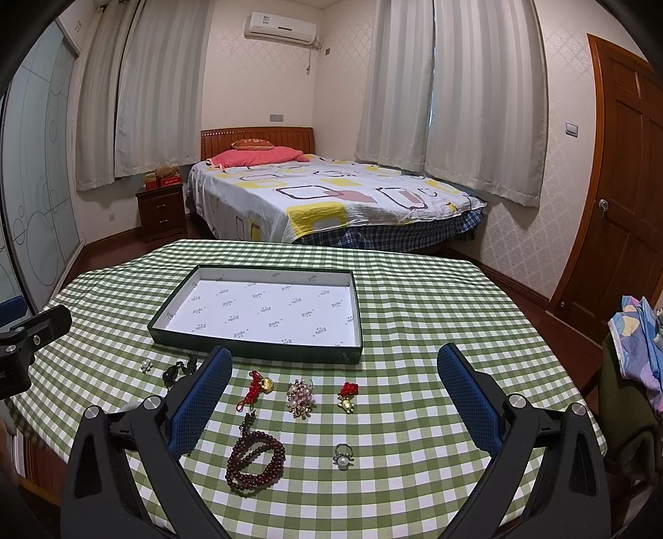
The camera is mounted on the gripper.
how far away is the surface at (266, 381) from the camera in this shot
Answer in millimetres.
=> 294
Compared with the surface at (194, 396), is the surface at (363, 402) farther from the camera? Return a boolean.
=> True
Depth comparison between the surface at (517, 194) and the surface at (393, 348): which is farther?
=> surface at (517, 194)
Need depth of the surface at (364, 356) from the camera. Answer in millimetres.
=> 353
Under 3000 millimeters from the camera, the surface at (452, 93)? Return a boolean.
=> True
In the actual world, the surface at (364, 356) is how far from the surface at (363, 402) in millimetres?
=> 80
